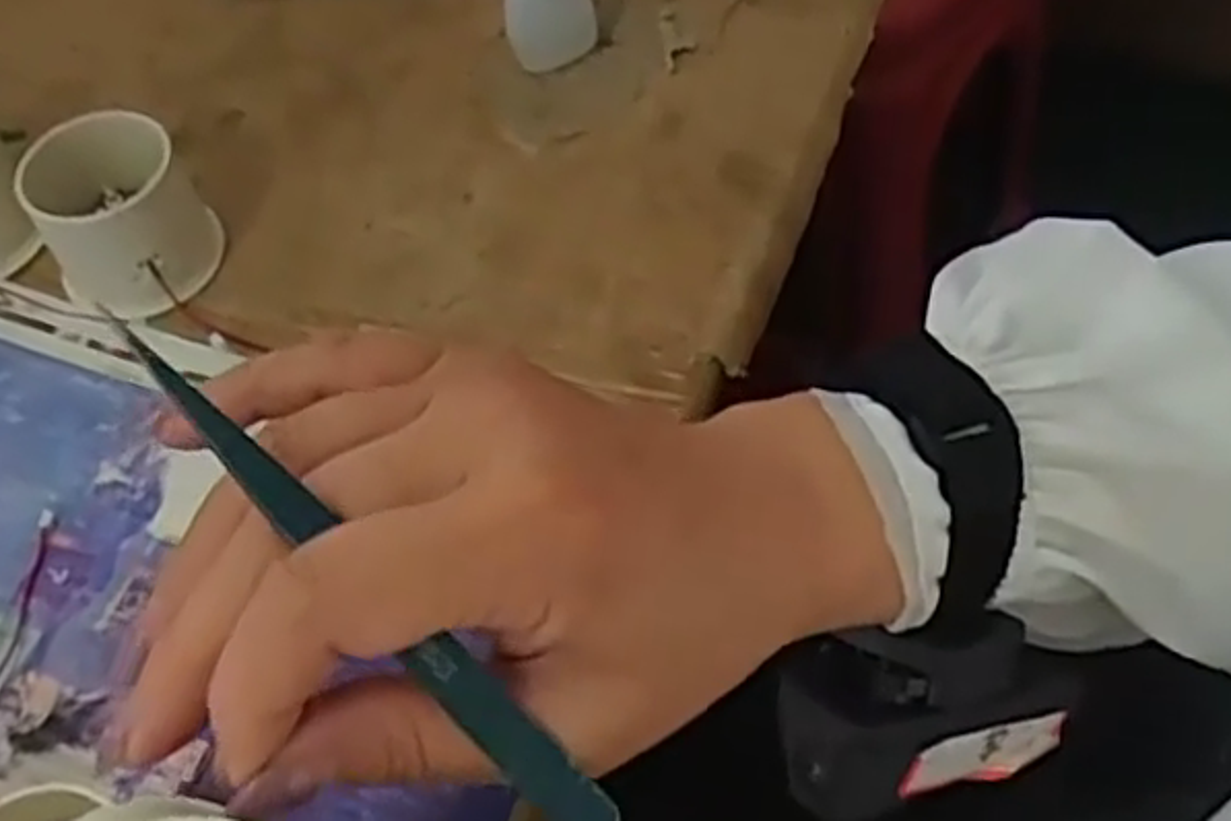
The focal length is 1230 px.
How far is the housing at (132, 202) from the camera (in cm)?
42.9
